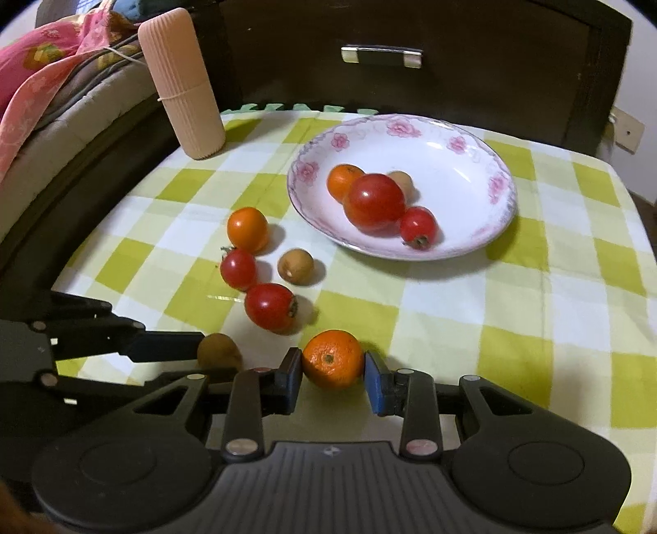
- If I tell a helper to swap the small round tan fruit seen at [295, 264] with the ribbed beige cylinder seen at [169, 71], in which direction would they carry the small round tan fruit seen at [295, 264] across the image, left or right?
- Left.
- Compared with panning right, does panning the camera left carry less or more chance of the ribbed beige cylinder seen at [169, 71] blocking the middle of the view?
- More.
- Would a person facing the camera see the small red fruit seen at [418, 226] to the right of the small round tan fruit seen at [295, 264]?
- No.
